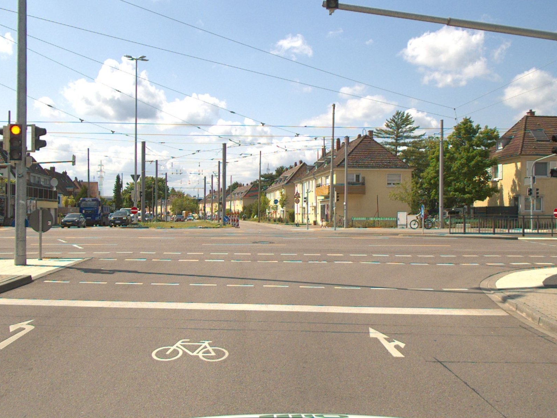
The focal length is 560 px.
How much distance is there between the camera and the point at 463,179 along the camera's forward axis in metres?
48.5

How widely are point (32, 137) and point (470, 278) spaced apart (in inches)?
412

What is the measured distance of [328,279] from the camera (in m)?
11.9

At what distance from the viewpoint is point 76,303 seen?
338 inches

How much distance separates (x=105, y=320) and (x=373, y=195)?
57911 millimetres

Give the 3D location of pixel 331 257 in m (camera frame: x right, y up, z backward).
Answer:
(1.51, -1.33, -16.12)

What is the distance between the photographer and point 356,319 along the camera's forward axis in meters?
7.92

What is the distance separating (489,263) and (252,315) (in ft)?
31.8

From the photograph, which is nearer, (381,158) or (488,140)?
(488,140)

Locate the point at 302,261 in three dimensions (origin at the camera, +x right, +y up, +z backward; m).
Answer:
(0.66, -1.35, -15.20)

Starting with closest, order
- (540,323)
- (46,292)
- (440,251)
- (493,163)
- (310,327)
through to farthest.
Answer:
1. (310,327)
2. (540,323)
3. (46,292)
4. (440,251)
5. (493,163)

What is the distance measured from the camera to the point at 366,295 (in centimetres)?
1011

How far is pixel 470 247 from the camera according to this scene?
1950 cm

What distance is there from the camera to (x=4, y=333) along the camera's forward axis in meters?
6.54

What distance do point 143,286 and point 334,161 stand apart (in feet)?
197

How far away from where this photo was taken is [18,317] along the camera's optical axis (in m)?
7.32

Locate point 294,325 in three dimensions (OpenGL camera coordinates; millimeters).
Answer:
(215, -1495, -7581)

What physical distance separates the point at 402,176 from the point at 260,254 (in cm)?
4975

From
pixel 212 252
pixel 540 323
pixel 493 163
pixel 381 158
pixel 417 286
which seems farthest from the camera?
pixel 381 158

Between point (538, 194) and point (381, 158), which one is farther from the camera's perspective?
point (381, 158)

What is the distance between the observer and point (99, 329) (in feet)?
22.9

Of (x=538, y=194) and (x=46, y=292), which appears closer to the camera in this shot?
(x=46, y=292)

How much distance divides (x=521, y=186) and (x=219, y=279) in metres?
43.9
